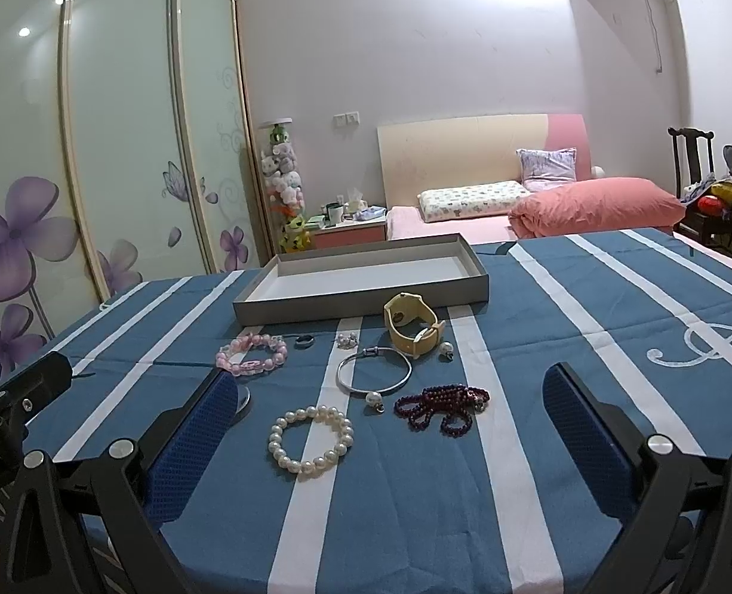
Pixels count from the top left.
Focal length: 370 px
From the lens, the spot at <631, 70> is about 185.7cm away.
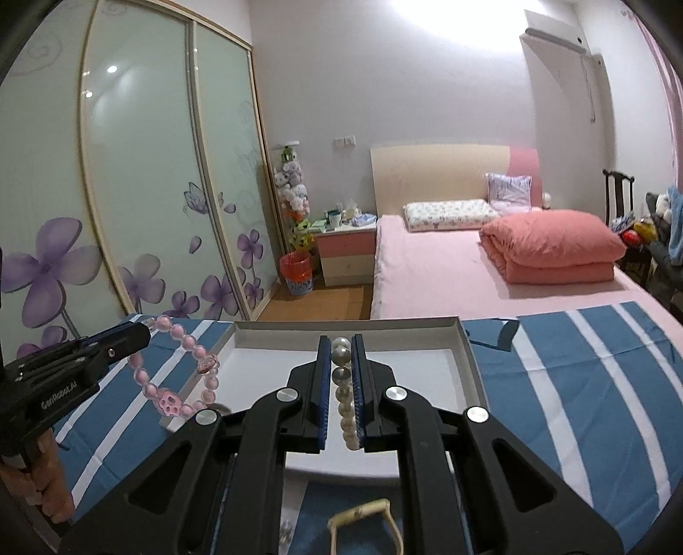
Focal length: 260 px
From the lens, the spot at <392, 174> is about 192.5cm away.
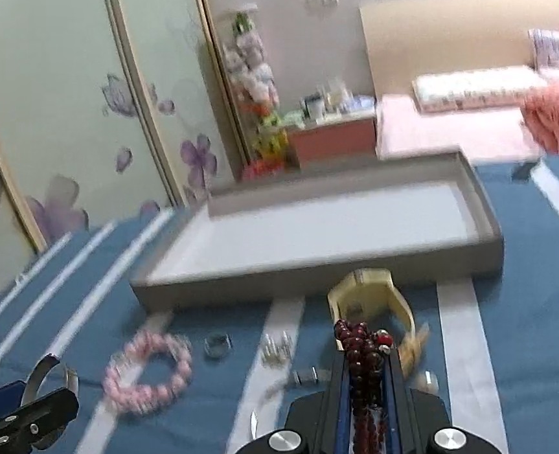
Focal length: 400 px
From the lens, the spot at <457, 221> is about 34.5cm away.
